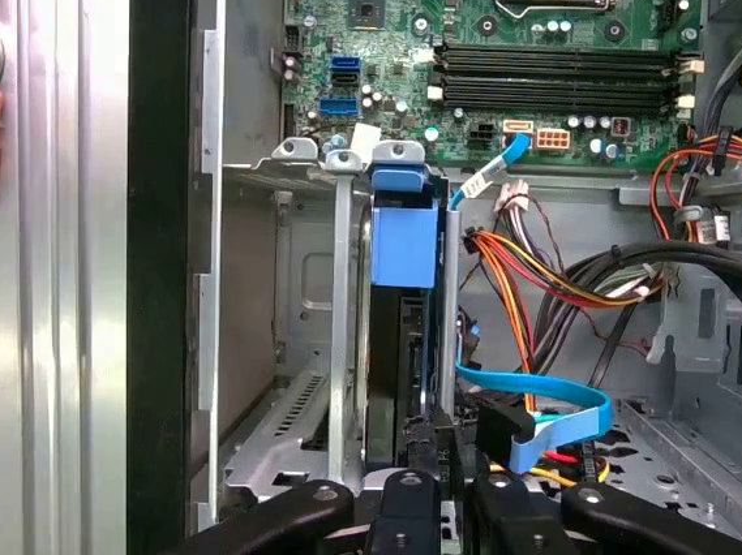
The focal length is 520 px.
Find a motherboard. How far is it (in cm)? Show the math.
Location: (457, 41)
Edges: (283, 50), (699, 50)
Apparent span = 699 - 283 = 416 px
Actual span ≈ 25.0 cm
Distance = focal length * actual span / apparent span = 520 * 25.0 / 416 = 31.2 cm
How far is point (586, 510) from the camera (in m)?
0.104
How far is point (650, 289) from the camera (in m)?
0.276
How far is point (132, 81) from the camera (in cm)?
15.8
